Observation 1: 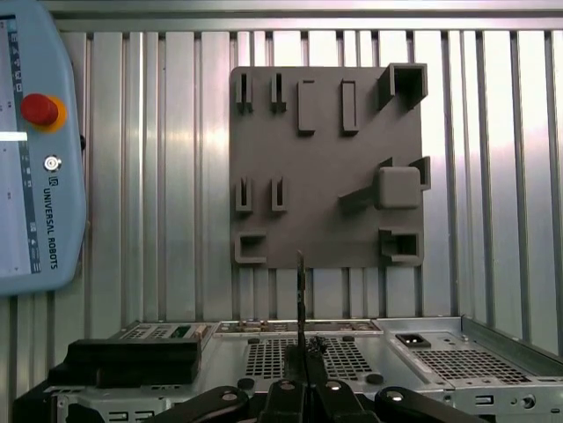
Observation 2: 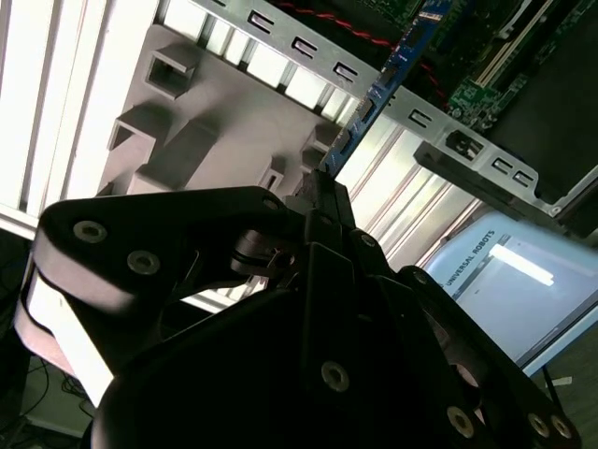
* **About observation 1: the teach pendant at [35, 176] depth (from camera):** 34.0 cm
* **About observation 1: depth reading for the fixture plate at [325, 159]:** 37.4 cm
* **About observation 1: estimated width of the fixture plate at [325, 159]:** 20.3 cm
